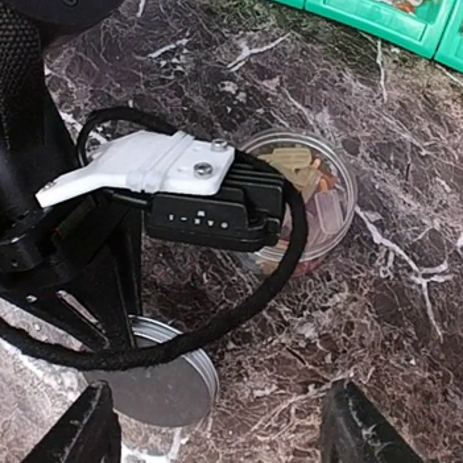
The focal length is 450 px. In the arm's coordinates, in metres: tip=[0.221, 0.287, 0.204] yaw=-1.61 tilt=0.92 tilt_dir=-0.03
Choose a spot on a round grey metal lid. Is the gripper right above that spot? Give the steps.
Round grey metal lid: pixel (168, 396)
Spot straight below the gripper: (224, 392)
Error right in the picture ≈ -0.030 m
Error up in the picture ≈ -0.002 m
Picture right, in the arm's axes = (cos(yaw), sin(yaw)) = (cos(-1.61), sin(-1.61)) = (-0.039, -0.999)
Picture up, in the arm's axes = (-sin(yaw), cos(yaw)) = (0.999, -0.039)
Move = error right × picture right + error up × picture up = -0.030 × (-0.039, -0.999) + (-0.002) × (0.999, -0.039) = (-0.001, 0.030) m
Target = tip + move = (0.221, 0.287) + (-0.001, 0.030) = (0.220, 0.317) m
Distance to move = √((-0.001)² + 0.030²) = 0.030 m
Lined up (within 0.02 m)? 0.030 ≥ 0.02, so no
